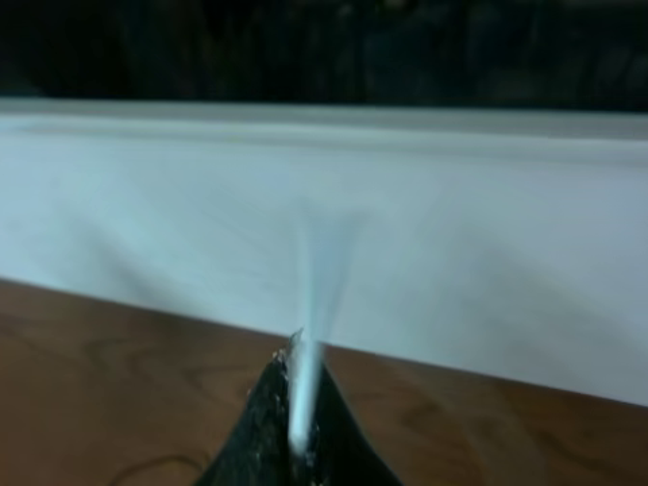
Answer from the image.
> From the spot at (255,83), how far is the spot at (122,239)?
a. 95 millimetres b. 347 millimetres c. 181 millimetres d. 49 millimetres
b. 347 millimetres
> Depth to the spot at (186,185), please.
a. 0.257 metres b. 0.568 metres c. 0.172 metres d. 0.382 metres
b. 0.568 metres
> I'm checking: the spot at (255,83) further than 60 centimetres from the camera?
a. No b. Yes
a. No
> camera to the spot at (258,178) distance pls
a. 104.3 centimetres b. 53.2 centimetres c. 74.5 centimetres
b. 53.2 centimetres
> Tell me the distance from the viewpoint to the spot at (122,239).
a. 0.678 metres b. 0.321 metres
a. 0.678 metres
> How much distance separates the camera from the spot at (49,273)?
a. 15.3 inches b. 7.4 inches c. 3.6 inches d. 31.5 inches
d. 31.5 inches
